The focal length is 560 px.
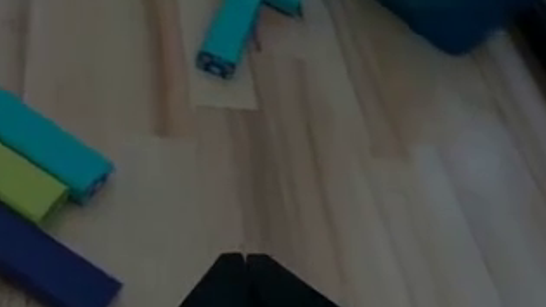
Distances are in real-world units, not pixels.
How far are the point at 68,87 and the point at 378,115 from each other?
0.197m

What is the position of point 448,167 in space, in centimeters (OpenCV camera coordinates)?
(10.8, 0.9, 37.4)

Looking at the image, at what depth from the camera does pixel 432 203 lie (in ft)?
1.145

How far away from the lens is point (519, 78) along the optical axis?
46.5 centimetres

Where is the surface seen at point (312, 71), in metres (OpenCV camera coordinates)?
(0.025, -0.054, 0.385)

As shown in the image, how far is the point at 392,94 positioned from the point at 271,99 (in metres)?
0.093

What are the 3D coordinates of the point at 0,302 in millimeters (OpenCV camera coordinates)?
(-115, 63, 222)

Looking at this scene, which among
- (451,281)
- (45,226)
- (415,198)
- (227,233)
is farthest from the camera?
(415,198)

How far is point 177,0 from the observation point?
382 millimetres

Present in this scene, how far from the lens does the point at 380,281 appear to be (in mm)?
300

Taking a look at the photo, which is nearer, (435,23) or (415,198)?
(415,198)

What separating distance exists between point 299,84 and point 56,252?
19.9 centimetres

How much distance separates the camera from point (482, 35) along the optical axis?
1.434 feet

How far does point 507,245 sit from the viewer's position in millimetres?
349

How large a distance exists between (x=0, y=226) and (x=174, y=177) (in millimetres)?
93

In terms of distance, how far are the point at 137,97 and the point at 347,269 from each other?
0.488 ft

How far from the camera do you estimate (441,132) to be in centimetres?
39.2

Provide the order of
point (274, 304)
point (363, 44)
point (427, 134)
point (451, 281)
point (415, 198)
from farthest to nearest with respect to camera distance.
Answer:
point (363, 44) → point (427, 134) → point (415, 198) → point (451, 281) → point (274, 304)

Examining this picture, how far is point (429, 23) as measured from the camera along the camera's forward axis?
446 millimetres

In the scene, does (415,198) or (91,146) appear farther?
(415,198)

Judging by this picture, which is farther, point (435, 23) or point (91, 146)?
point (435, 23)

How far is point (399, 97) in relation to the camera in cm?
39.9

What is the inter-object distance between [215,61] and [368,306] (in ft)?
0.543
